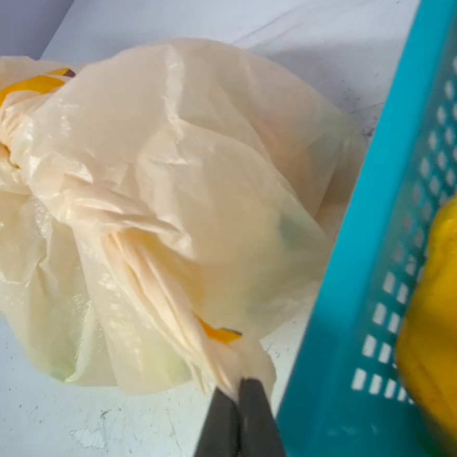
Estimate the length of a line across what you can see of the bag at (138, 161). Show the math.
Actual span: about 17.3 cm
Edges: (63, 380), (181, 39)
Apparent span = sqrt((181 - 63)^2 + (380 - 39)^2) = 361 px
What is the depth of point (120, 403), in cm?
26.2
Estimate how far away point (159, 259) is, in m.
0.116
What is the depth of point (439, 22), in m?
0.129
